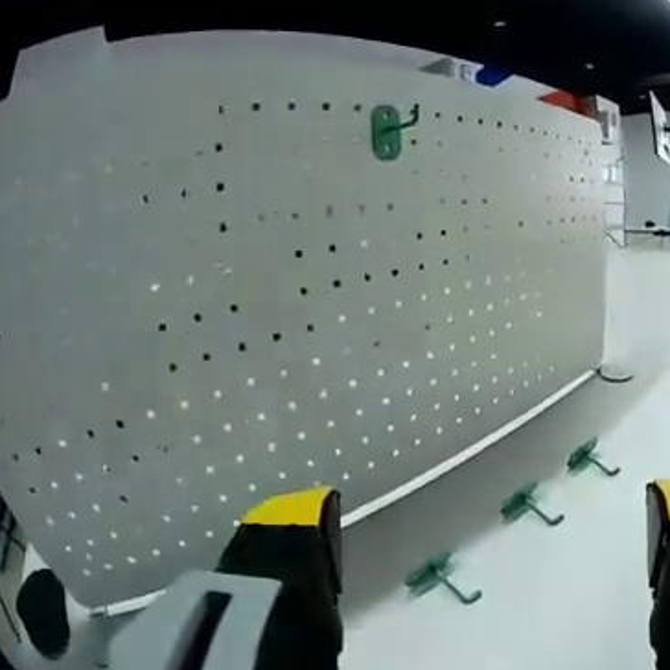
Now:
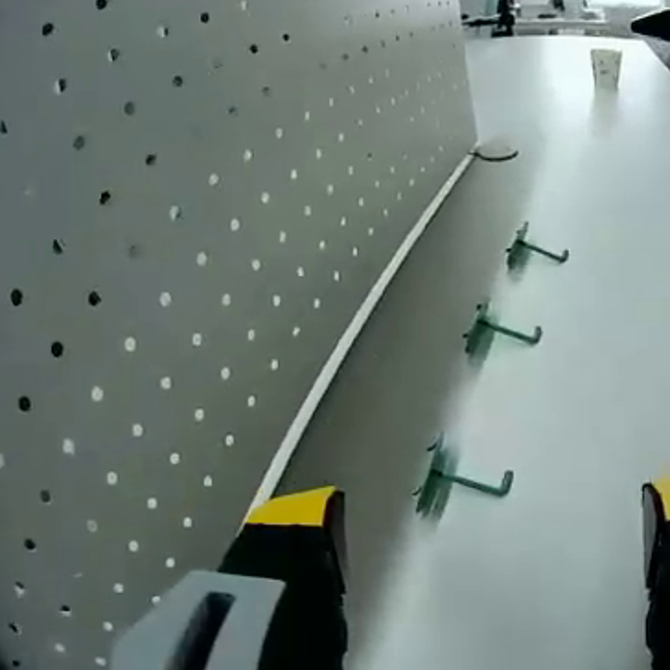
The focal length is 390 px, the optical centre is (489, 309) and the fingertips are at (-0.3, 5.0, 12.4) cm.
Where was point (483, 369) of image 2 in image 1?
[508, 528]
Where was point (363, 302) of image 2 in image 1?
[449, 459]
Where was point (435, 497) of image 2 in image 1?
[424, 585]
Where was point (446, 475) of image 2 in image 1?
[440, 576]
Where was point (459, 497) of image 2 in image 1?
[439, 592]
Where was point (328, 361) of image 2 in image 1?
[406, 484]
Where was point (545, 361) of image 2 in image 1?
[556, 541]
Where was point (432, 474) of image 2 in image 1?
[430, 569]
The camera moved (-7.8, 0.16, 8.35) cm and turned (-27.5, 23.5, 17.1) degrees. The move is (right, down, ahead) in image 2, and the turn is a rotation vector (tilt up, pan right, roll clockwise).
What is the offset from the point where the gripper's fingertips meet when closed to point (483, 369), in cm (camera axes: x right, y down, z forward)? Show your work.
In image 1: (508, 528)
Lens distortion: too large to triangulate
Depth by eye ≈ 24.1 cm
Right of the camera = (x − centre x) × depth / focal length = (483 − 489) × 24.1 / 390 = -0.4 cm
Down from the camera = (y − centre y) × depth / focal length = (369 − 309) × 24.1 / 390 = 3.7 cm
From the fingertips = (right, down, depth) − fingertips = (-0.4, 3.7, 24.1) − (-0.3, 5.0, 12.4) = (-0.1, -1.3, 11.7) cm
Between the fingers? no
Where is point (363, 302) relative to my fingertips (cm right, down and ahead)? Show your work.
In image 1: (449, 459)
Lens distortion: too large to triangulate
Depth by eye ≈ 28.2 cm
Right of the camera ≈ -9.5 cm
Down from the camera ≈ -0.5 cm
From the fingertips = (right, down, depth) − fingertips = (-9.5, -0.5, 28.2) − (-0.3, 5.0, 12.4) = (-9.2, -5.5, 15.8) cm
Between the fingers? no
